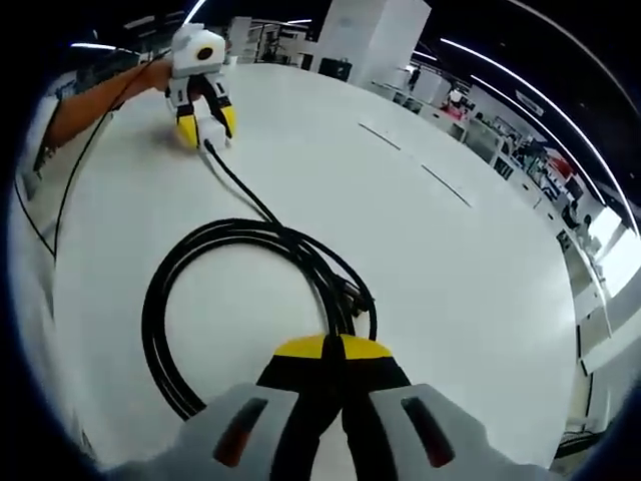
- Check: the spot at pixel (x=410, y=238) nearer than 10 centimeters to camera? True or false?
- false
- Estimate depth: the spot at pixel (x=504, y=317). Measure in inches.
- 7.1 inches
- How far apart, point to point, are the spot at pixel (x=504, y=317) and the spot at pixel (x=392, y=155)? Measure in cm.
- 31.7 centimeters
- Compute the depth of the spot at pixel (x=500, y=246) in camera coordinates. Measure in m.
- 0.275 meters
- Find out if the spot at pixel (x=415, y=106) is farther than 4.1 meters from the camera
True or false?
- false
